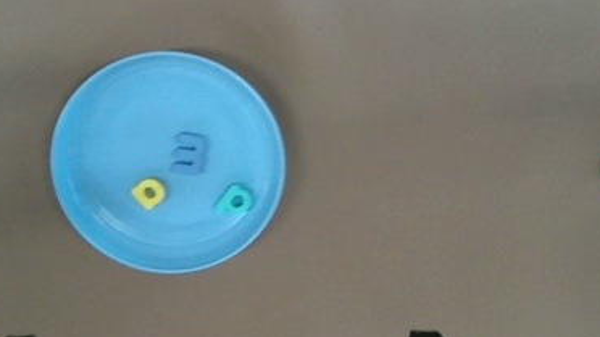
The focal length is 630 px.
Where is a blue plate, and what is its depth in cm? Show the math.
Position in the image: (173, 118)
Opposite edges: (52, 162), (284, 162)
Size in pixels = 284 - 52 = 232 px
Actual size: about 19.8 cm
Distance = focal length * actual size / size in pixels = 630 * 19.8 / 232 = 53.8 cm
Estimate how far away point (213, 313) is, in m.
0.592
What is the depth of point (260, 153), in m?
0.548
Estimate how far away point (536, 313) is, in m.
0.606
